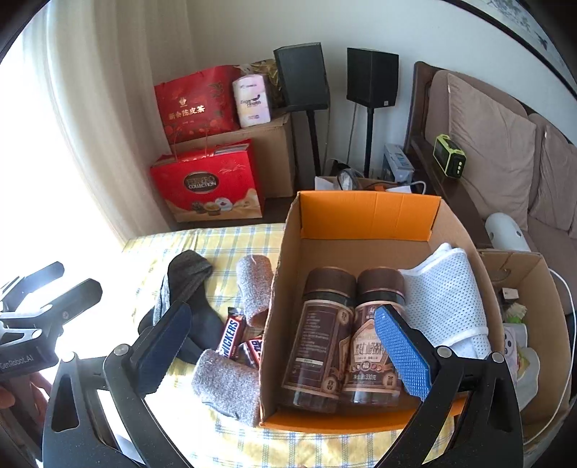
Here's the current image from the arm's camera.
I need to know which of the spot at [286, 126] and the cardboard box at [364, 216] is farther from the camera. The spot at [286, 126].
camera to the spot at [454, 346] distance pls Approx. 15.9 cm.
